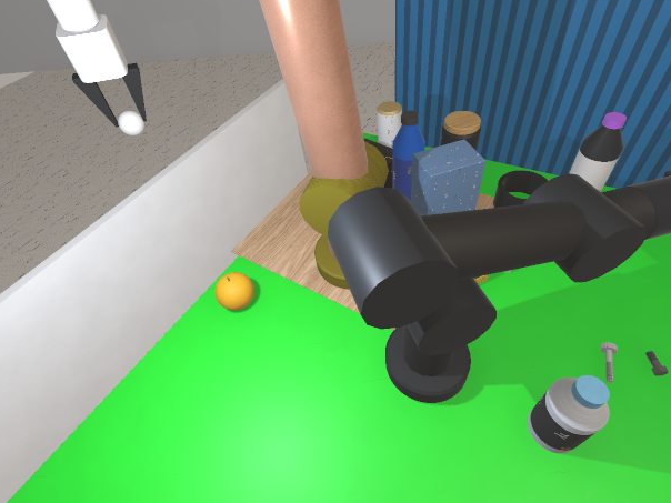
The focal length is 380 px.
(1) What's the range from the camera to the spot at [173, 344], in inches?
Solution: Approx. 25.0 inches
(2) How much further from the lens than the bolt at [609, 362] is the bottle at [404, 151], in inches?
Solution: Approx. 6.7 inches
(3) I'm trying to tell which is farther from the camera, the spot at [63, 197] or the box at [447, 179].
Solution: The spot at [63, 197]
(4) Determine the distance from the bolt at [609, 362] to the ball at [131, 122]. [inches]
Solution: Approx. 31.4 inches
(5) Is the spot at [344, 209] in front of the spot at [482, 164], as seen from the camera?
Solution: Yes
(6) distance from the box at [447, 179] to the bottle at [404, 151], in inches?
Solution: Approx. 4.7 inches
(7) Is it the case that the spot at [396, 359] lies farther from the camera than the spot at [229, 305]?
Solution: No
